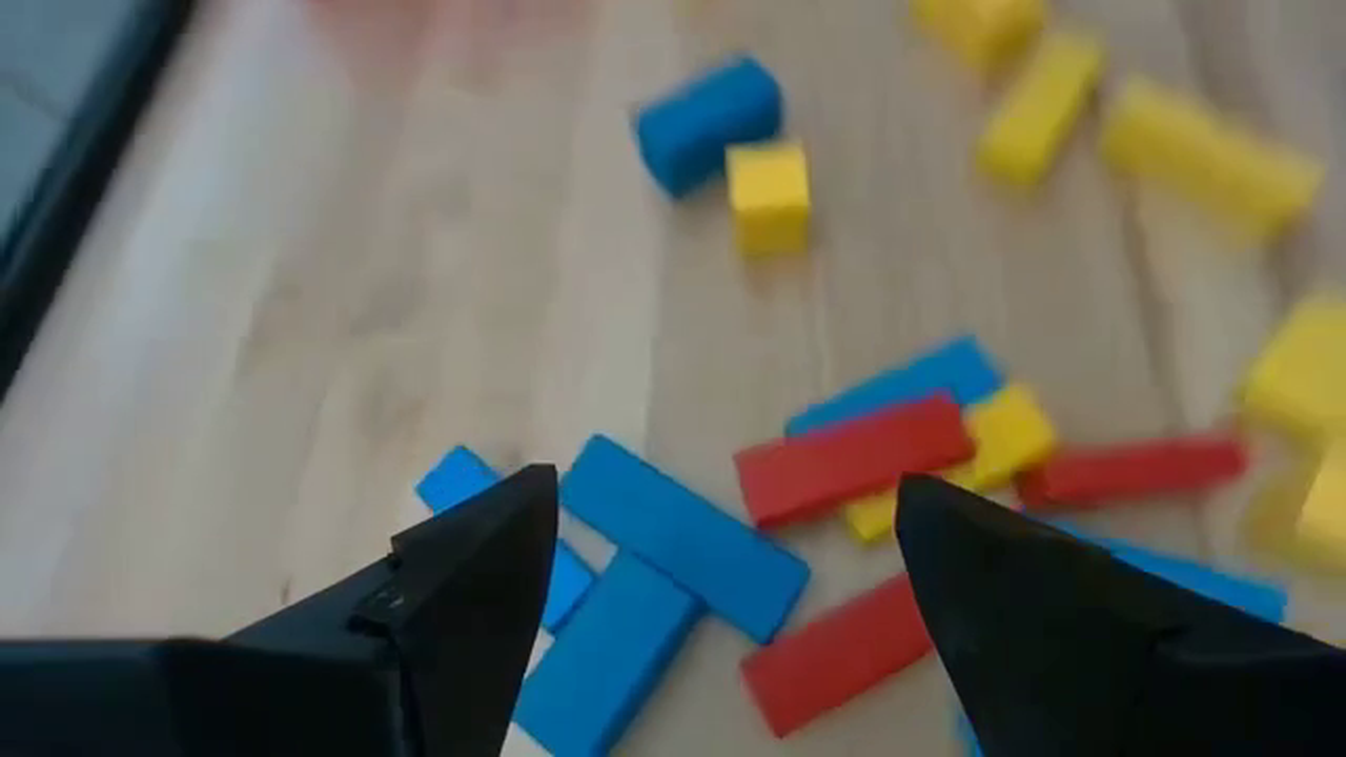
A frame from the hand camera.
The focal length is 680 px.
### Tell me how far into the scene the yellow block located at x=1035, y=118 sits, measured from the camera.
Approximately 0.284 metres

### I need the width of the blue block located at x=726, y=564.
Approximately 0.028 metres

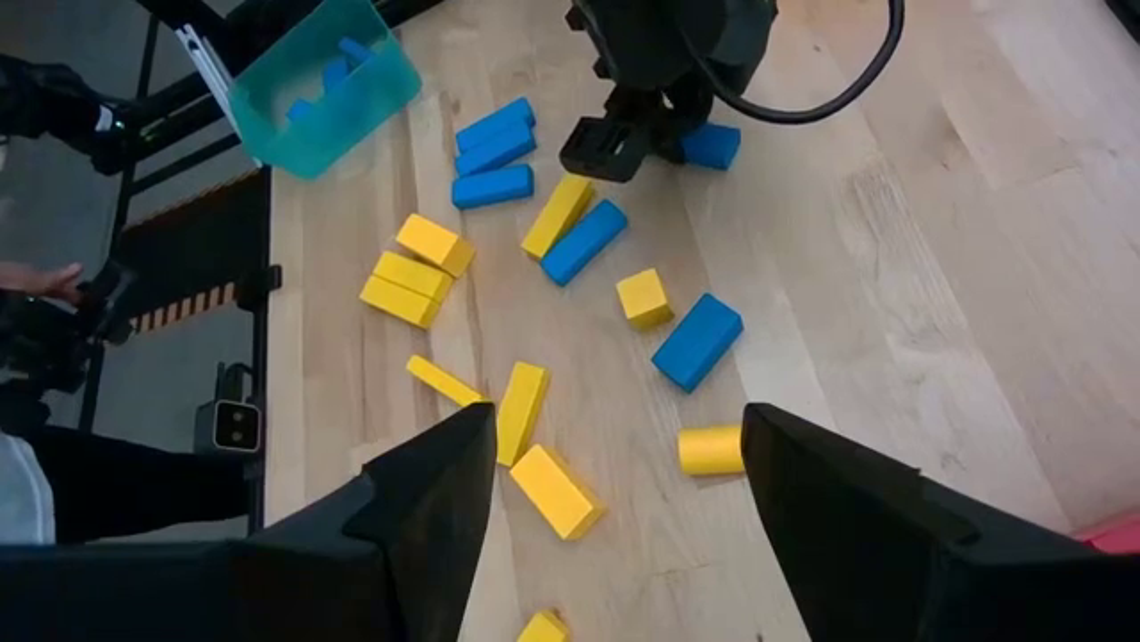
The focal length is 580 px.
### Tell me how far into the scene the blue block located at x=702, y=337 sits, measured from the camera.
Approximately 0.381 metres

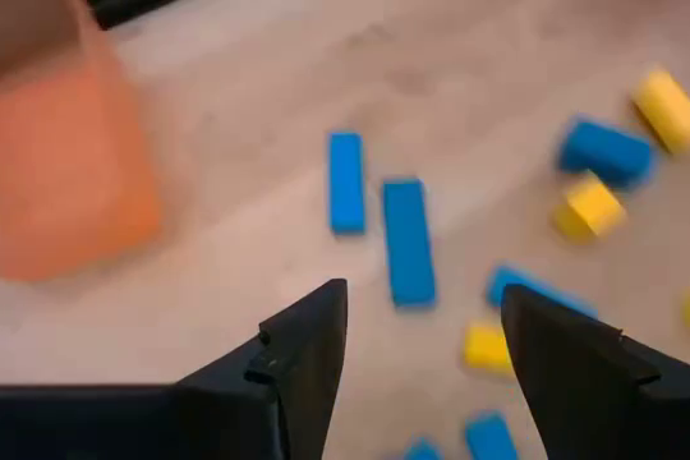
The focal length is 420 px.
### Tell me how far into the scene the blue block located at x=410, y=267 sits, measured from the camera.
Approximately 0.283 metres

